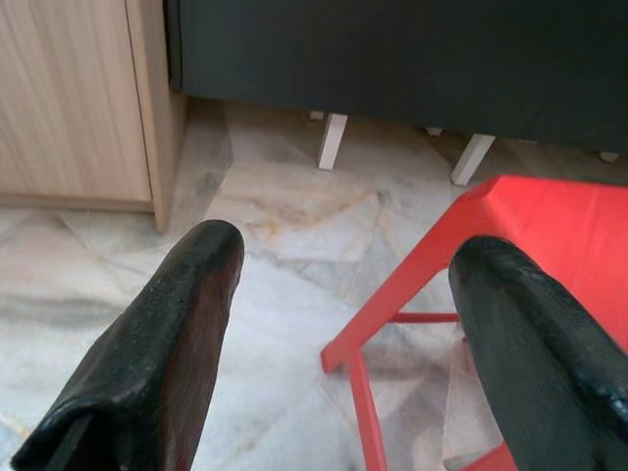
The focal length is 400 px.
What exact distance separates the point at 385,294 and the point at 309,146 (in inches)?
26.34

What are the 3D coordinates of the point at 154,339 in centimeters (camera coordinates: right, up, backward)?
(-2.4, -1.5, -5.9)

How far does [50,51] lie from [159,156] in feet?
0.672

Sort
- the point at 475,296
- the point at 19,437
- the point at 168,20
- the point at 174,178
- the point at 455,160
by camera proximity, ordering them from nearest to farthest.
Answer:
the point at 475,296 → the point at 19,437 → the point at 168,20 → the point at 174,178 → the point at 455,160

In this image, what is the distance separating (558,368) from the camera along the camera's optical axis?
6.1 cm

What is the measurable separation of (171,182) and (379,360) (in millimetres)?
537

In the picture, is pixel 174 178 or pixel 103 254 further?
pixel 174 178

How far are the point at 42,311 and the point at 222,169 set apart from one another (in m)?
0.467

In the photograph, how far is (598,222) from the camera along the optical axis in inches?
13.80

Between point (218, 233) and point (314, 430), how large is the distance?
0.586 metres

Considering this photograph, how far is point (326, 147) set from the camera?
0.971 m

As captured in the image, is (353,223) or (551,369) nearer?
(551,369)

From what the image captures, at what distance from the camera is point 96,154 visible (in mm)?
628

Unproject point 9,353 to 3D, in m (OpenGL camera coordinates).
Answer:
(-0.453, -0.173, -0.580)

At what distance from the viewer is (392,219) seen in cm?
95.4

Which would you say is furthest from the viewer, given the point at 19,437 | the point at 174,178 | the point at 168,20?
the point at 174,178

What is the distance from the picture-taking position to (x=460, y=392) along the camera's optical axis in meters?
0.700

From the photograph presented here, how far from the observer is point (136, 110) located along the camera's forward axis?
582 millimetres

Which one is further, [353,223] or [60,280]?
[353,223]

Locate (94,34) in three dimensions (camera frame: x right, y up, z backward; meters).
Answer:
(-0.283, 0.255, -0.500)

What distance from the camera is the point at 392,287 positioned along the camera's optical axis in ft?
1.575

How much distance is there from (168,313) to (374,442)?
1.675 feet

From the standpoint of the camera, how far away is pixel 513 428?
7.5 centimetres
